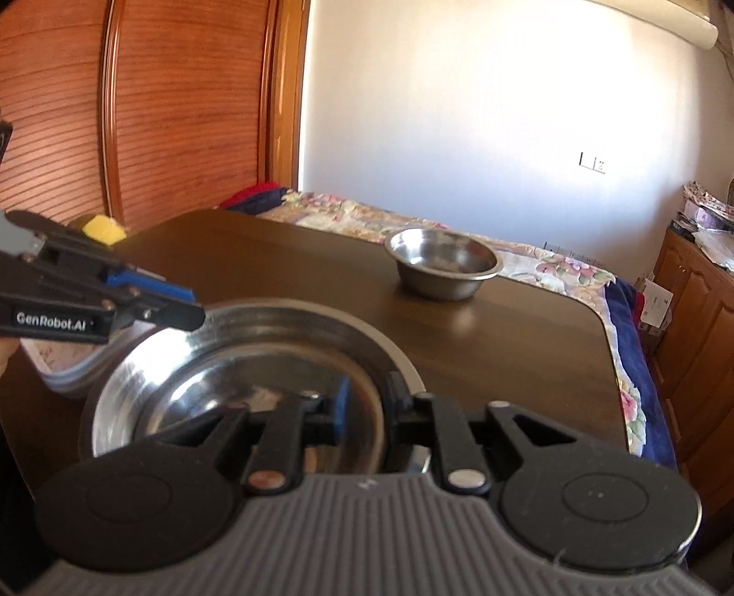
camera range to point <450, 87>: 163.2 cm
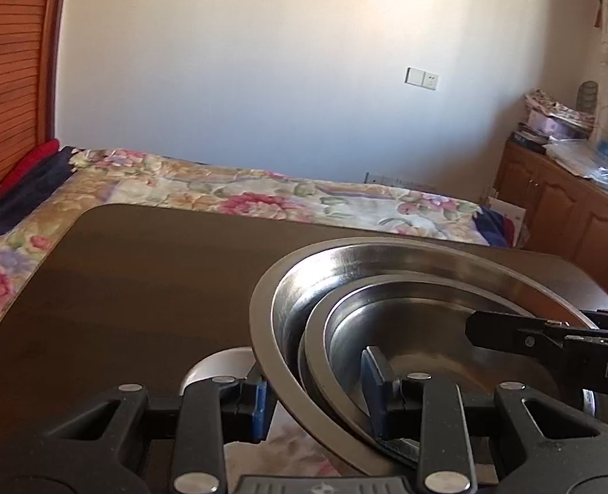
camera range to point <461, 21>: 183.7 cm
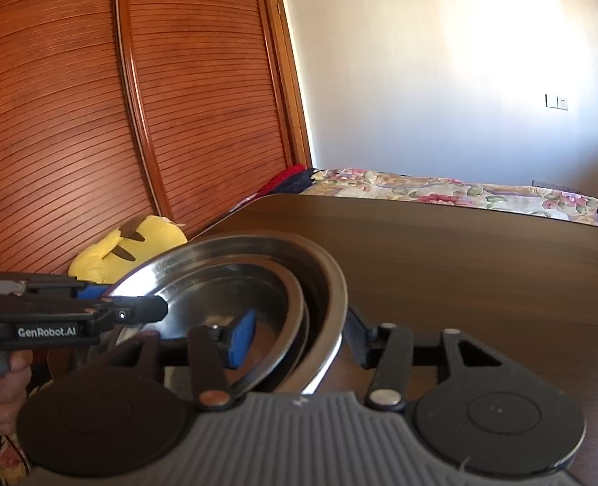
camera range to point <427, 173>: 185.8 cm
